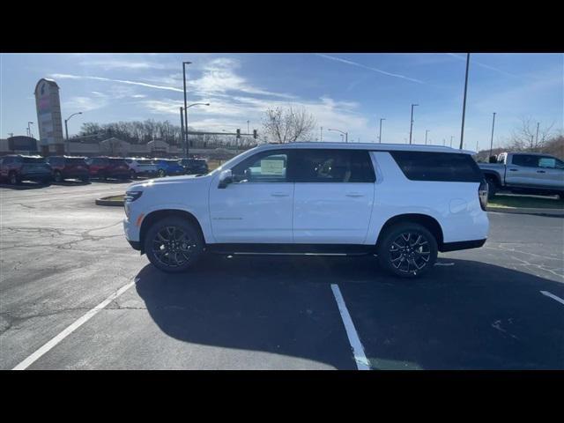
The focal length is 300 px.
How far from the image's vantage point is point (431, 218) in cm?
476

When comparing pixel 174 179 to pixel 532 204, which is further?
pixel 532 204

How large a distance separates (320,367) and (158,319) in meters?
1.98

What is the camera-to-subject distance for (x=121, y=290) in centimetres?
435

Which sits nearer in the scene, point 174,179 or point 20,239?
point 174,179

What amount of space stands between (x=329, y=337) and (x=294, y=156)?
8.82ft

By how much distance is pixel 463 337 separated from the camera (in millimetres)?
3205

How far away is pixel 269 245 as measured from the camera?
477cm

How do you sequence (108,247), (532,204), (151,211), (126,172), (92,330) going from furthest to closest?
(126,172) → (532,204) → (108,247) → (151,211) → (92,330)

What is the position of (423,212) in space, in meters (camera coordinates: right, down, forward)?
(2.17, 0.02, 4.69)

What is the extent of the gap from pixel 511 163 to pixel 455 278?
39.7 ft

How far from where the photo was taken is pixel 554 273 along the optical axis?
16.8ft

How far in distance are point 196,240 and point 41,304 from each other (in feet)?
6.82

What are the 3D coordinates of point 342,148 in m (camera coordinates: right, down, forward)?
(0.95, -0.99, 4.79)

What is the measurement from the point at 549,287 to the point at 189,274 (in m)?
5.50

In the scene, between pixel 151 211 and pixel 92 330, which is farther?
pixel 151 211

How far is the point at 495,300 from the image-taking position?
410 centimetres

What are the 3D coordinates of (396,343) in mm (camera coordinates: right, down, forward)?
(1161, 1340, 3102)

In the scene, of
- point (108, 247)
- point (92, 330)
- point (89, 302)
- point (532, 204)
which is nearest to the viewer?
point (92, 330)

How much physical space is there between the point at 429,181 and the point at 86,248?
663 centimetres

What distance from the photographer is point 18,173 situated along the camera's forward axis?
64.0ft

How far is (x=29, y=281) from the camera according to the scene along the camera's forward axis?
464 centimetres

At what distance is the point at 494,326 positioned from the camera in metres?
3.44
